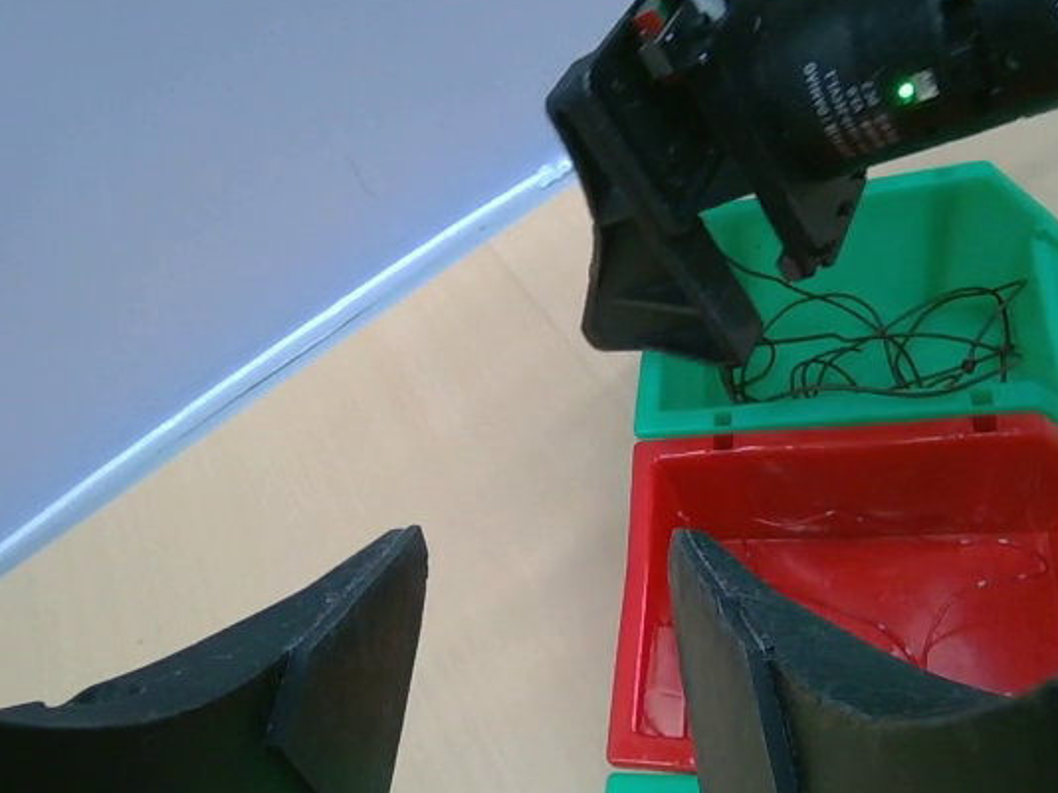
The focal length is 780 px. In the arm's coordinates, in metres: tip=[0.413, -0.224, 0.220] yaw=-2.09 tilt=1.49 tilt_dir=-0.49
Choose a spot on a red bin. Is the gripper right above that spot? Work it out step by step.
Red bin: at (977, 546)
Where the gripper would land: (725, 767)
Offset right in the picture ~ 0.113 m
Offset up in the picture ~ 0.076 m
Picture right, in the arm's axes = (cos(yaw), sin(yaw)) = (cos(-2.09), sin(-2.09)) = (-0.496, -0.868)
Picture up, in the arm's axes = (-sin(yaw), cos(yaw)) = (0.868, -0.496)
Move = offset right * picture right + offset up * picture up = 0.113 * (-0.496, -0.868) + 0.076 * (0.868, -0.496) = (0.010, -0.136) m
New position = tip + move = (0.413, -0.224) + (0.010, -0.136) = (0.423, -0.360) m
Distance to move = sqrt(0.010**2 + (-0.136)**2) = 0.136 m
Lined up (within 0.02 m)? 0.136 >= 0.02, so no
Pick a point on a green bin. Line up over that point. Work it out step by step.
Green bin: at (934, 232)
Where the gripper would land: (725, 767)
Offset right in the picture ~ 0.131 m
Offset up in the picture ~ 0.221 m
Picture right, in the arm's axes = (cos(yaw), sin(yaw)) = (cos(-2.09), sin(-2.09)) = (-0.496, -0.868)
Picture up, in the arm's axes = (-sin(yaw), cos(yaw)) = (0.868, -0.496)
Move = offset right * picture right + offset up * picture up = 0.131 * (-0.496, -0.868) + 0.221 * (0.868, -0.496) = (0.127, -0.223) m
New position = tip + move = (0.413, -0.224) + (0.127, -0.223) = (0.540, -0.447) m
Distance to move = sqrt(0.127**2 + (-0.223)**2) = 0.257 m
Lined up already (within 0.02 m)? 0.257 >= 0.02, so no
